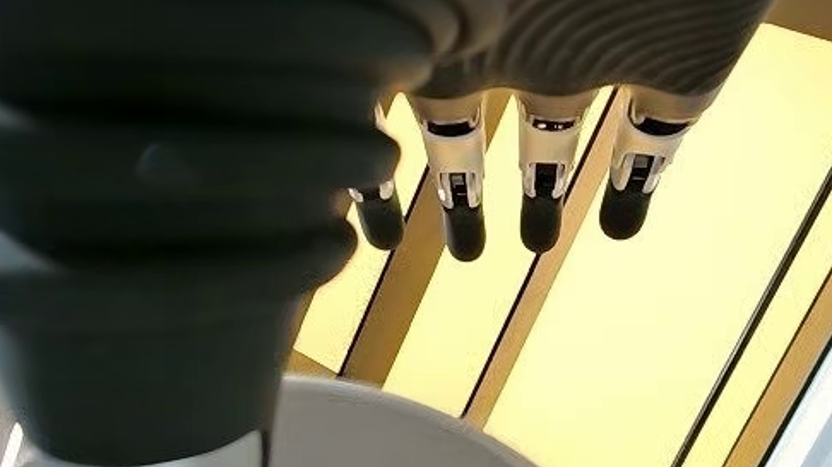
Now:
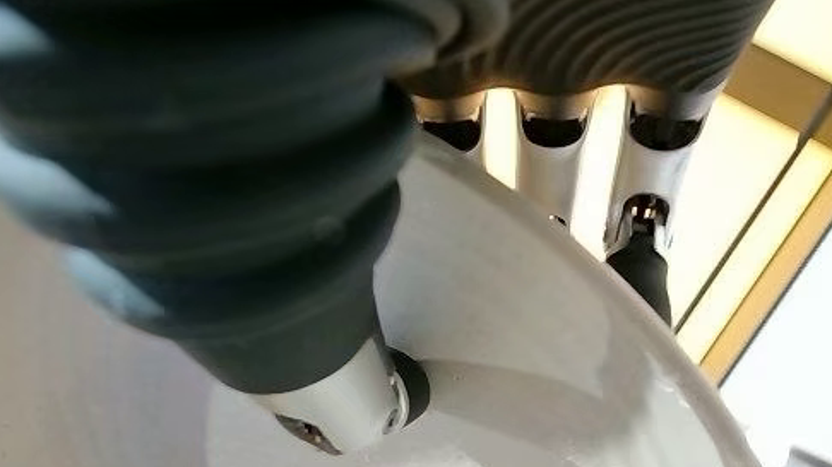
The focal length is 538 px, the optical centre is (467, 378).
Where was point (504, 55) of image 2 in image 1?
on the gripper
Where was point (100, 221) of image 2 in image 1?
on the gripper
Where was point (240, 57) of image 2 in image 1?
on the gripper
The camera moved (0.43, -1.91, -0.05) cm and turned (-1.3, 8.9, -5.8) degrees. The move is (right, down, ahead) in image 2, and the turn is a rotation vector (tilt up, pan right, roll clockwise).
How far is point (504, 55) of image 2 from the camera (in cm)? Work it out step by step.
In image 1: it moves with the camera, so can't triangulate
Estimated depth ≈ 8.2 cm
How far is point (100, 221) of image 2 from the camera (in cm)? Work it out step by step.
In image 1: it moves with the camera, so can't triangulate
Estimated depth ≈ 4.8 cm
